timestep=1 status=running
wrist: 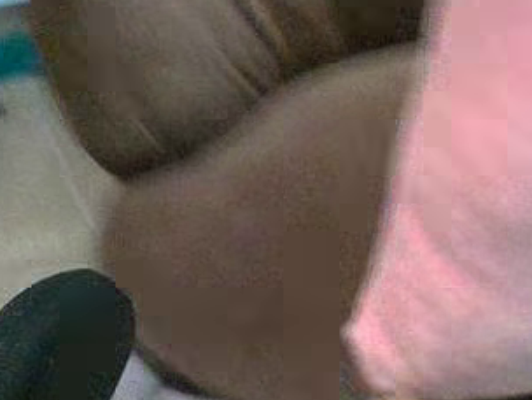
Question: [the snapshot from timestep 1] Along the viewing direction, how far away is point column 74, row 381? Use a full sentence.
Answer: As far as I can tell, point column 74, row 381 is 7.9 cm from the camera.

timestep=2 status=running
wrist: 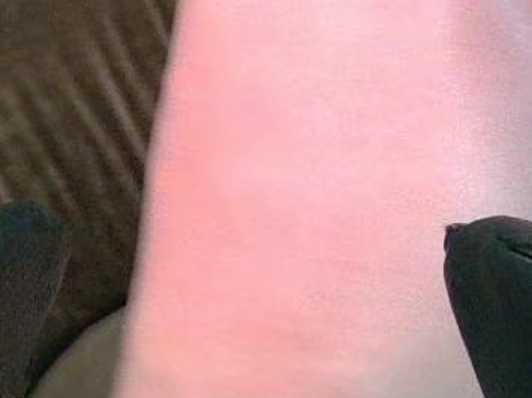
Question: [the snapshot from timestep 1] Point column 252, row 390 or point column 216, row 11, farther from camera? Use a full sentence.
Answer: For point column 252, row 390 versus point column 216, row 11, the deeper object is point column 216, row 11.

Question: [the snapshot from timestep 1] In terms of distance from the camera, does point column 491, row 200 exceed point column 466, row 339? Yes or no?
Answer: no

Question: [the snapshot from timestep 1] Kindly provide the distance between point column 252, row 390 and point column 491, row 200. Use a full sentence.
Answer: From point column 252, row 390 to point column 491, row 200 it is 31.1 cm.

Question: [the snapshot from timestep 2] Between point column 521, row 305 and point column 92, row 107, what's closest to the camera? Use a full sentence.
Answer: Of point column 521, row 305 and point column 92, row 107, the lower depth value goes to point column 521, row 305.

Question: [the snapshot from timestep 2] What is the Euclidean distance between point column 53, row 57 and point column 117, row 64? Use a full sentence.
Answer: Point column 117, row 64 lies at a distance from point column 53, row 57 of about 6.7 cm.

